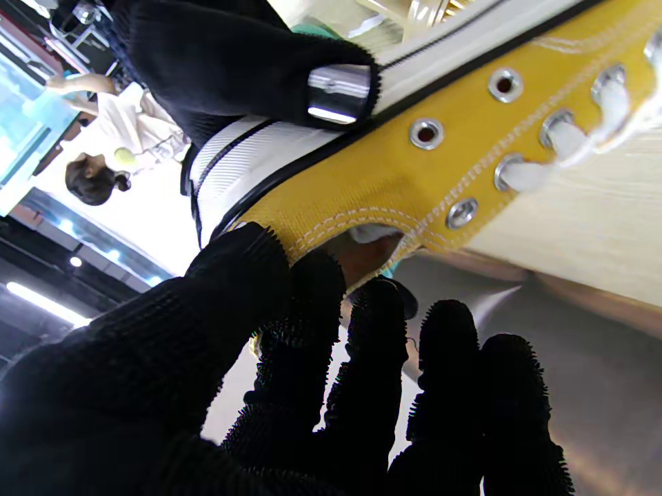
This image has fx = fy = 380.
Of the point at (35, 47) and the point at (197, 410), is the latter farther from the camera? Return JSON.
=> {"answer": false}
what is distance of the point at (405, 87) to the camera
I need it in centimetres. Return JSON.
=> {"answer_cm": 10.2}
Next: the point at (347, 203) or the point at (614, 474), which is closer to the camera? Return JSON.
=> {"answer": "point at (347, 203)"}
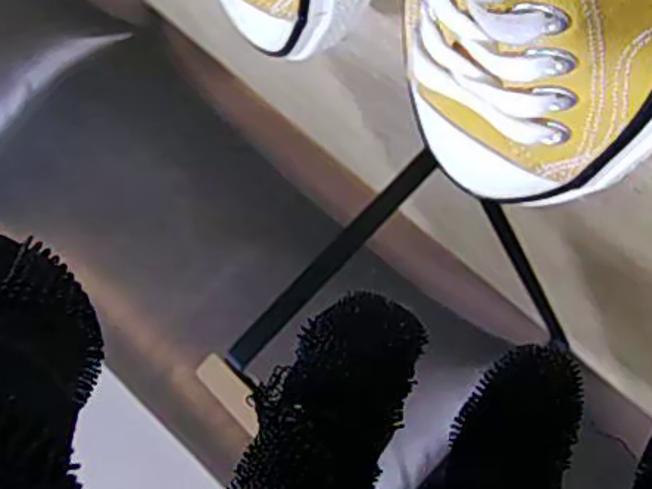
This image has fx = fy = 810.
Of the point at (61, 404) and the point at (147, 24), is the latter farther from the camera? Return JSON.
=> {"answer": true}
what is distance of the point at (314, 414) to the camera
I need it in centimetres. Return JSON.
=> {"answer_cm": 11.8}
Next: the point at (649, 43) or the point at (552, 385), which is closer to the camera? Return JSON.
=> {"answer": "point at (552, 385)"}
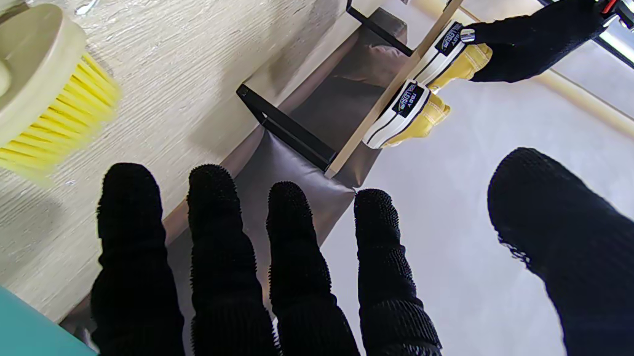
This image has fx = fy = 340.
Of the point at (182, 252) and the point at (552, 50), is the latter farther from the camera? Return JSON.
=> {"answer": false}
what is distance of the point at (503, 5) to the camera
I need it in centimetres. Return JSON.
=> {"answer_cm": 101.1}
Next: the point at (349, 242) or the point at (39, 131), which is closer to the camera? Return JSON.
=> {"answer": "point at (39, 131)"}
